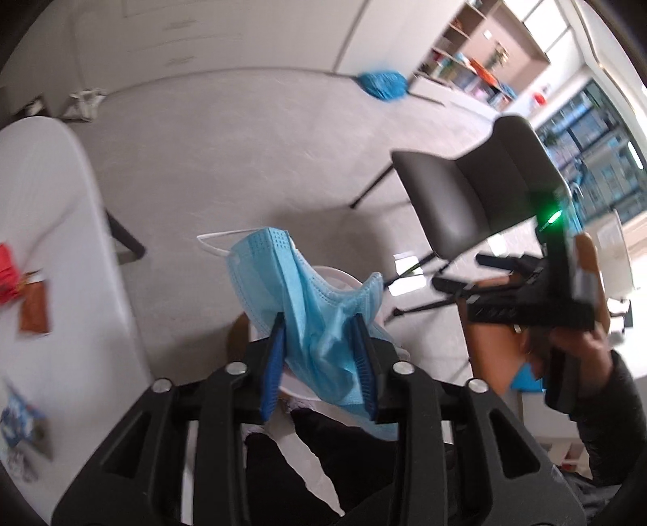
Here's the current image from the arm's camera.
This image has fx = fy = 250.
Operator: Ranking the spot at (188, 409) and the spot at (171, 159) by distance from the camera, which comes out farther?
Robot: the spot at (171, 159)
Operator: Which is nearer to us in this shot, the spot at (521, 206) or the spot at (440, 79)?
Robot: the spot at (521, 206)
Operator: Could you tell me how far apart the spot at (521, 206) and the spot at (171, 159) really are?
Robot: 1.575 meters
